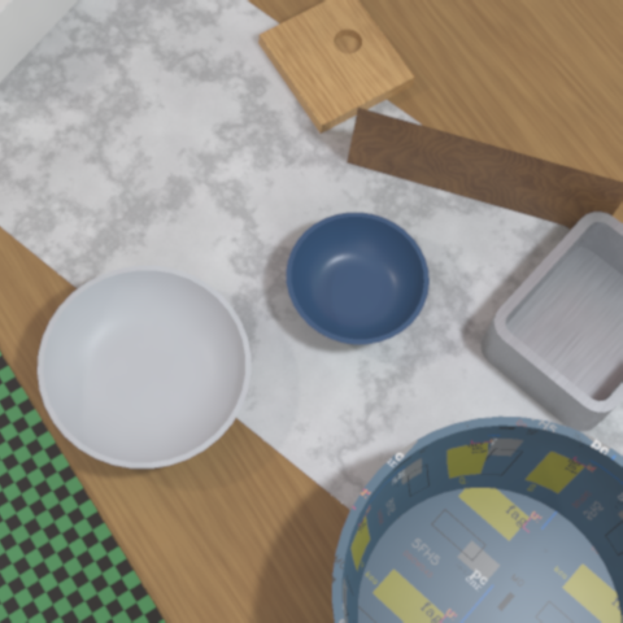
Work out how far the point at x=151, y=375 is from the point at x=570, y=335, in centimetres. 24.0
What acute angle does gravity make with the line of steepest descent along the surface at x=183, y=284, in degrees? 31
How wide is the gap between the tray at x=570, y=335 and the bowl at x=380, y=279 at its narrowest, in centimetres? 3.8
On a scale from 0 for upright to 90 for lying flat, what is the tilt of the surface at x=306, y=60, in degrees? 90
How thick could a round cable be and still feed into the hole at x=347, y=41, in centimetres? 1.8
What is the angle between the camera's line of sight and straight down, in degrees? 21
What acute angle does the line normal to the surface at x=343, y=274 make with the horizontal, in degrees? 90
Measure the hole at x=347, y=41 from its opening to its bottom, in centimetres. 0.8
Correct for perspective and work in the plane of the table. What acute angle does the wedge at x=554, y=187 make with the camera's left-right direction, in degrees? 17
